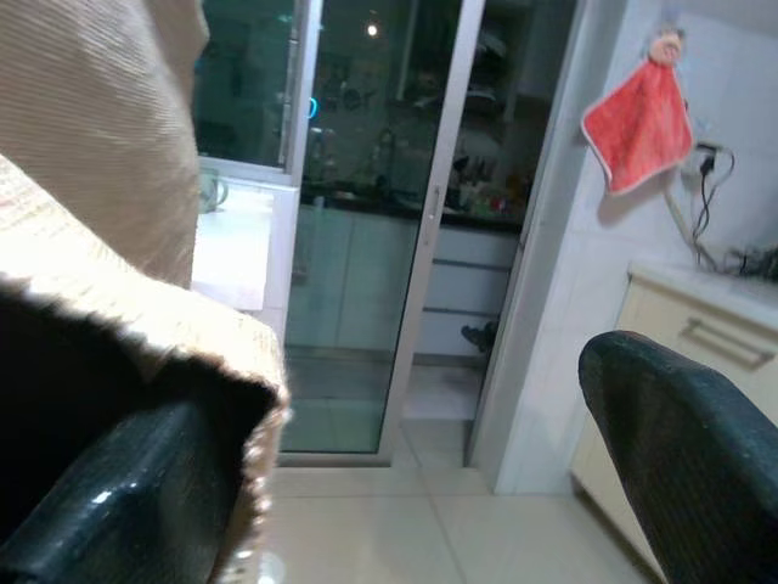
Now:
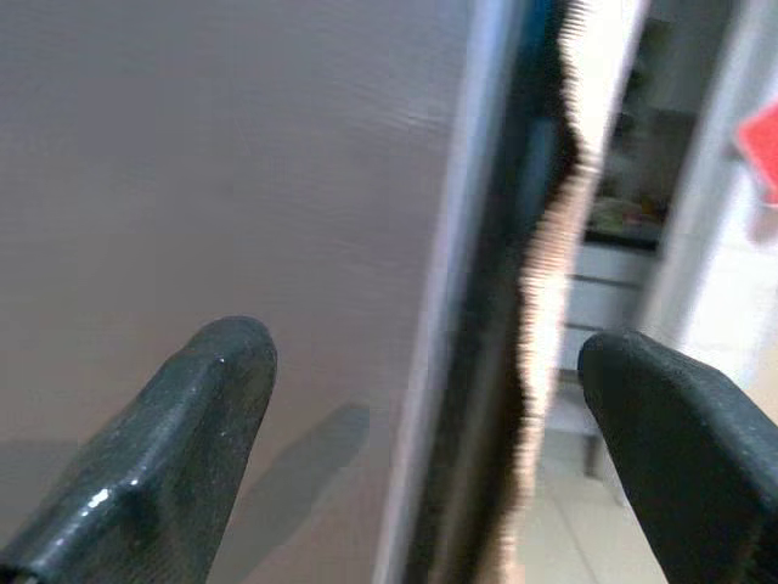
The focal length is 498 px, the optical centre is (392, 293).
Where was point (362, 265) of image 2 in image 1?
out of view
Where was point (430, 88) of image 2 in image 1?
out of view
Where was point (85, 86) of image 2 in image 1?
out of view
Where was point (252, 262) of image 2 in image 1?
out of view
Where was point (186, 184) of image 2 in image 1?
out of view
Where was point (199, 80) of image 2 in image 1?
out of view
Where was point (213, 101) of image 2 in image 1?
out of view
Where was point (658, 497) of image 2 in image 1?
on the gripper
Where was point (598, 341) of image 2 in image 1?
on the gripper
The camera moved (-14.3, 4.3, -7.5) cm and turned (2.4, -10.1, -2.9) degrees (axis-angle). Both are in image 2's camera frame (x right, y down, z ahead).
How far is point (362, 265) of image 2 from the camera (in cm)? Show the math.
Same point in image 1: out of view, so can't triangulate
Depth ≈ 15.0 cm
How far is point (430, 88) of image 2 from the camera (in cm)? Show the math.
Same point in image 1: out of view, so can't triangulate
Depth ≈ 13.3 cm
